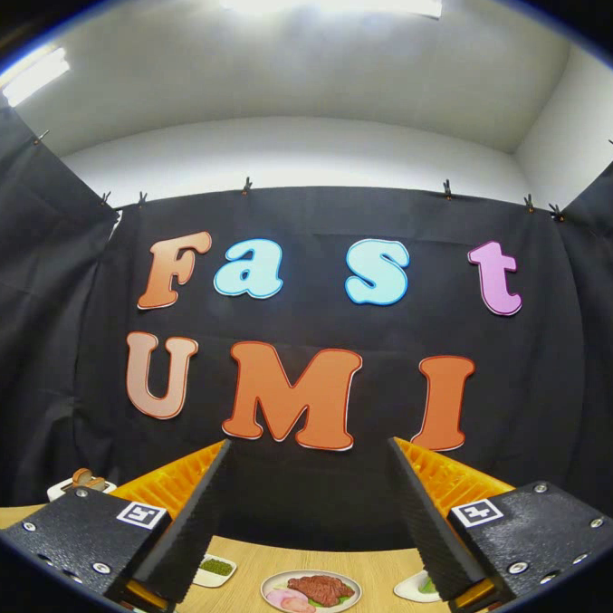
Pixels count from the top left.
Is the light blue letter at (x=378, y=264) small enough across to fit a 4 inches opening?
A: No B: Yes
A: No
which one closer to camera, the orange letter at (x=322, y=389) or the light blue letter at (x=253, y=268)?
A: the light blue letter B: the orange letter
B: the orange letter
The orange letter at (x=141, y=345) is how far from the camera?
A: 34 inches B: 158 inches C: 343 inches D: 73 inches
A: 34 inches
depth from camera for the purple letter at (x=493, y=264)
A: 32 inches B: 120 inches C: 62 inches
A: 32 inches
